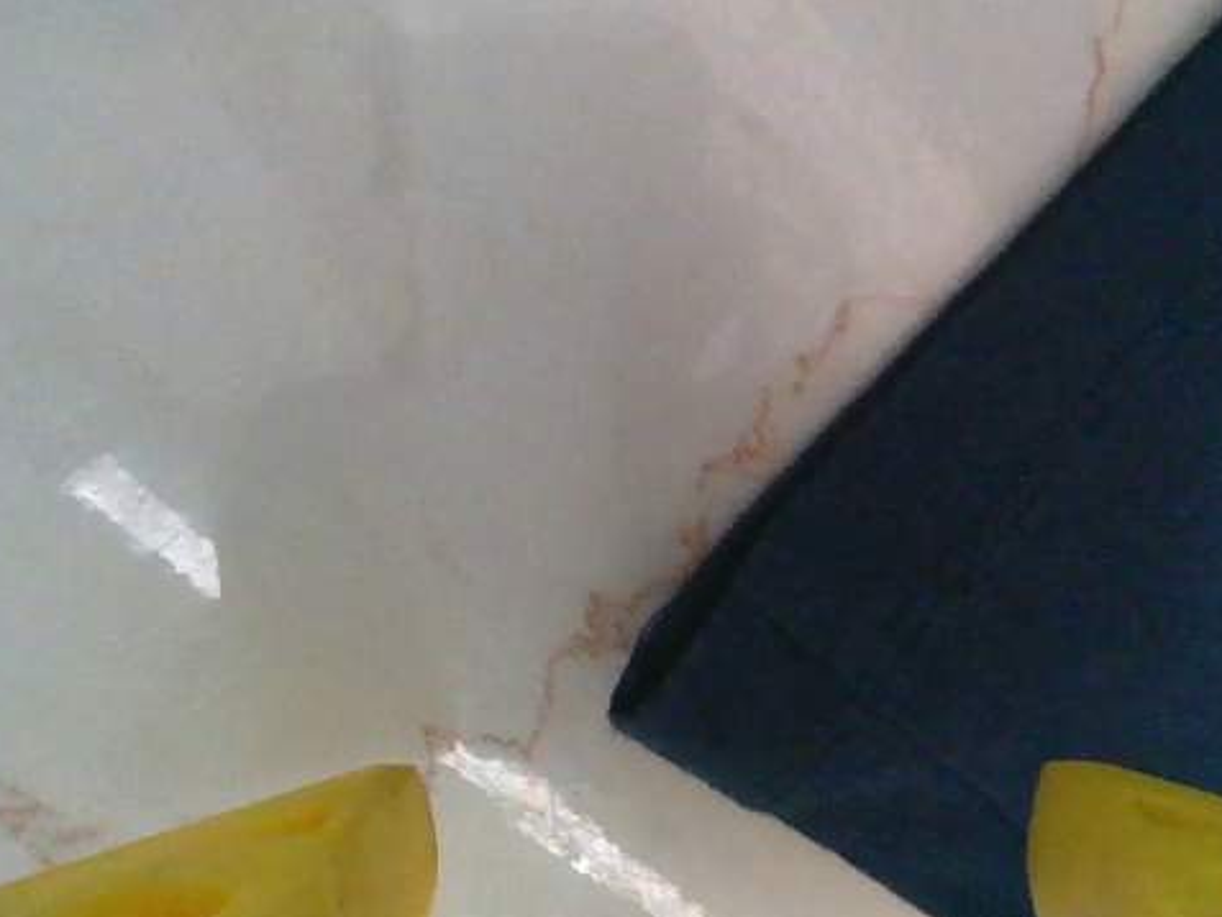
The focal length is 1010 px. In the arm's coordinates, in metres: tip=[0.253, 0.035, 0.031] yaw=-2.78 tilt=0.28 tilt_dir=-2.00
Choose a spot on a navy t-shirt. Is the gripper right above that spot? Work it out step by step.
Navy t-shirt: pixel (1174, 472)
Where the gripper would land: (704, 744)
Offset right in the image ≈ 0.050 m
Offset up in the image ≈ 0.027 m
Image right, in the arm's axes = (cos(yaw), sin(yaw)) = (cos(-2.78), sin(-2.78)) = (-0.935, -0.354)
Image up, in the arm's axes = (-sin(yaw), cos(yaw)) = (0.354, -0.935)
Move = offset right * image right + offset up * image up = 0.050 * (-0.935, -0.354) + 0.027 * (0.354, -0.935) = (-0.037, -0.043) m
Target = tip + move = (0.253, 0.035) + (-0.037, -0.043) = (0.216, -0.008) m
Length of the move = sqrt((-0.037)^2 + (-0.043)^2) = 0.057 m
Lined up (within 0.02 m)? 0.057 >= 0.02, so no
